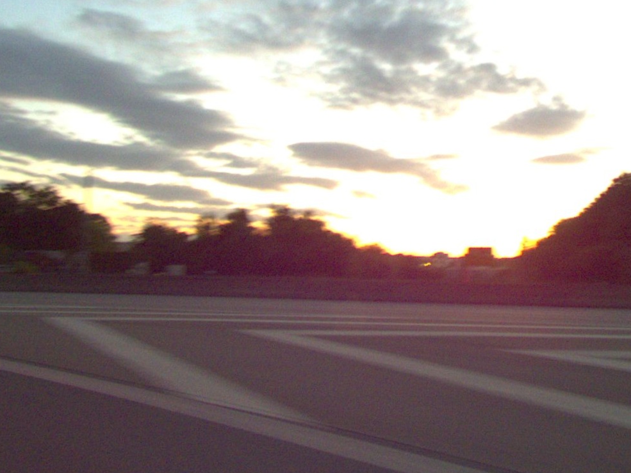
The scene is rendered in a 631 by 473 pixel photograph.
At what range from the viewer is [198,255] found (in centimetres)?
7420

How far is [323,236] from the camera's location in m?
73.3

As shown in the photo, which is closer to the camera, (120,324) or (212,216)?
(120,324)

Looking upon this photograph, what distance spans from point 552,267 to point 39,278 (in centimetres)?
5275

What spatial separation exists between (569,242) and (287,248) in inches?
1225

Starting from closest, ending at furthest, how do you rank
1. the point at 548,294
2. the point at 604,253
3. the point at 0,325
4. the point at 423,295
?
the point at 0,325
the point at 548,294
the point at 423,295
the point at 604,253

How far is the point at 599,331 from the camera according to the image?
1037 centimetres

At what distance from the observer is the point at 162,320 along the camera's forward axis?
11719mm

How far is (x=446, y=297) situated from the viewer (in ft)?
82.5

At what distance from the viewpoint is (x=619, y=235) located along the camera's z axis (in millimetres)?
62300

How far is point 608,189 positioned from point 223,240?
4455cm

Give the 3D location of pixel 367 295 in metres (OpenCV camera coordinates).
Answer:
(2.17, 2.35, 26.34)

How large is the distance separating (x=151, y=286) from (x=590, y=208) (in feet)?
183

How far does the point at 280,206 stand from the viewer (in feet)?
256

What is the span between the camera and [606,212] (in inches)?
2668

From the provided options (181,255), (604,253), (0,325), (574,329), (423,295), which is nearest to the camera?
(574,329)

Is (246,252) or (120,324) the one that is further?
(246,252)

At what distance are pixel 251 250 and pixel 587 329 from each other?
5933 centimetres

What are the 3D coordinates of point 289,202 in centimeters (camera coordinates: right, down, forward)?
(-292, -395, 7763)

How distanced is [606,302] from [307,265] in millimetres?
48554

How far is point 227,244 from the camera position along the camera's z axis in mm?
73465

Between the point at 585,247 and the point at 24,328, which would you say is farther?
the point at 585,247

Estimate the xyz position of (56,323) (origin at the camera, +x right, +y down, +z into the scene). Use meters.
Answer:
(-4.28, 1.41, 11.45)
